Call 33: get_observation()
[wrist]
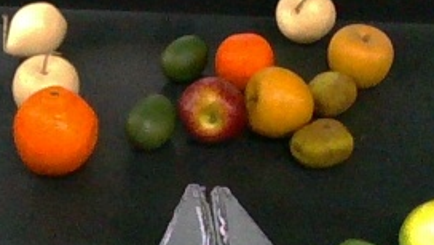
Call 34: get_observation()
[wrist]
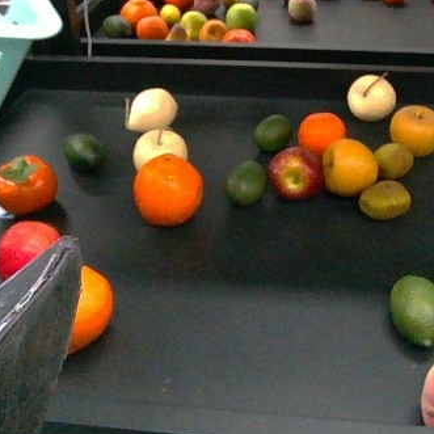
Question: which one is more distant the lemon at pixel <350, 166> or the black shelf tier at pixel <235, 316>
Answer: The lemon

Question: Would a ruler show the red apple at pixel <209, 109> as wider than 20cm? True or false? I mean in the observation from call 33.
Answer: False

